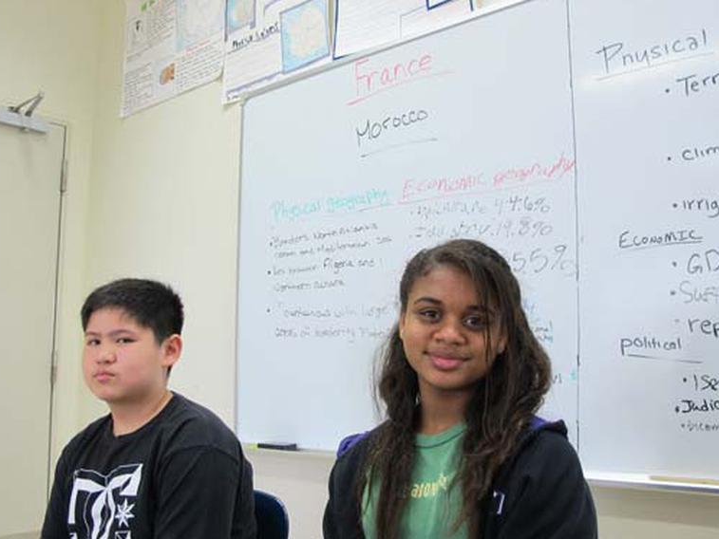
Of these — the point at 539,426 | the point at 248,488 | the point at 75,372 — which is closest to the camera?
the point at 539,426

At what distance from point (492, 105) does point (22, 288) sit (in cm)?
208

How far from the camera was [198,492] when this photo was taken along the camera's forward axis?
4.18ft

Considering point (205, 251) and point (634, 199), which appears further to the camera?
point (205, 251)

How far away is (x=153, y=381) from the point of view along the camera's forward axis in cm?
144

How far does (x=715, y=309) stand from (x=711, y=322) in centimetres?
2

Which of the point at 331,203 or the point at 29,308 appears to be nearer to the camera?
the point at 331,203

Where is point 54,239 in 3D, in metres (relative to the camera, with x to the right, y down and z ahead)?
(-1.26, -0.12, 2.99)

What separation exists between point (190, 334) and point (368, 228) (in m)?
0.91

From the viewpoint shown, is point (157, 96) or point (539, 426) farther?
point (157, 96)

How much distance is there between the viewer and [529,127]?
161cm

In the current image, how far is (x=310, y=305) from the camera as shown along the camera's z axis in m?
2.06

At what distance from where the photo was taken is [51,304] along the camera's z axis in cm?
296

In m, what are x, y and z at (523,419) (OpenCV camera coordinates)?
(0.25, 0.23, 1.08)

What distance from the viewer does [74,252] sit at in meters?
3.06

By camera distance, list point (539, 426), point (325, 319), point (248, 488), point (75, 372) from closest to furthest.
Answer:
1. point (539, 426)
2. point (248, 488)
3. point (325, 319)
4. point (75, 372)

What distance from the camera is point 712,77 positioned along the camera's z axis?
1366mm

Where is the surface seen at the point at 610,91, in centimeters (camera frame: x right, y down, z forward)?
(52, -37, 149)

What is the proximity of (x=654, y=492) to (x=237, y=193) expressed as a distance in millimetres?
1535

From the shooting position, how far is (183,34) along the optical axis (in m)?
2.66

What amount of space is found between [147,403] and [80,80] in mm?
2145

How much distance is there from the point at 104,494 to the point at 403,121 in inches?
44.0

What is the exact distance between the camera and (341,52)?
2065mm
